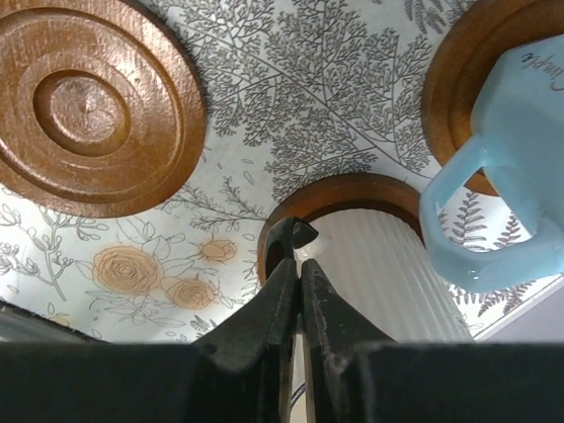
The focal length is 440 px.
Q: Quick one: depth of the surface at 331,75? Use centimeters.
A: 20.2
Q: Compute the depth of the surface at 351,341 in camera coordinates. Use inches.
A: 3.1
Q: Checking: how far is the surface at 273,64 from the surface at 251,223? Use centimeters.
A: 8.9
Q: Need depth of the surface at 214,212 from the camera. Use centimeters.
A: 24.2
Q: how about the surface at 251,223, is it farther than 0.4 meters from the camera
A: No.
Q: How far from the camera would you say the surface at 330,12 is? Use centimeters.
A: 18.6
